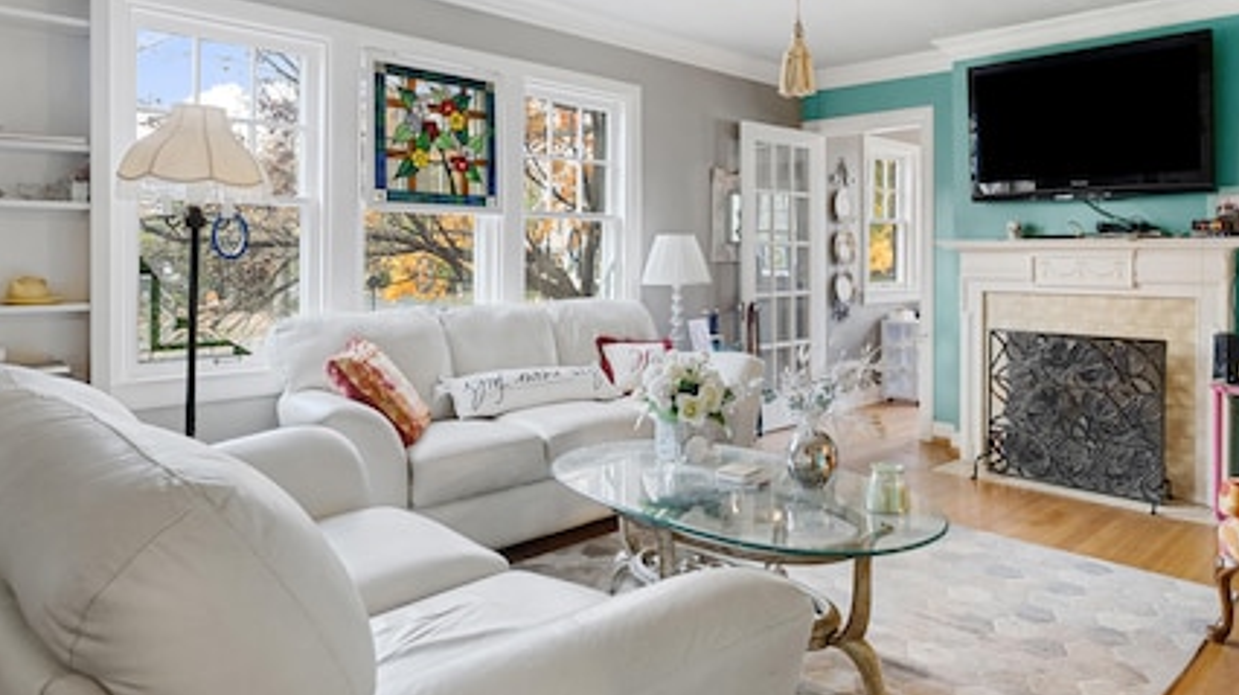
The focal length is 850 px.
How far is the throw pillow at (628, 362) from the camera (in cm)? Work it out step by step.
Endpoints: (597, 350), (669, 350)
True span: about 35.1 cm
Apparent span = 669 - 597 = 72 px
Distance = focal length * true span / apparent span = 850 * 35.1 / 72 = 414.4 cm
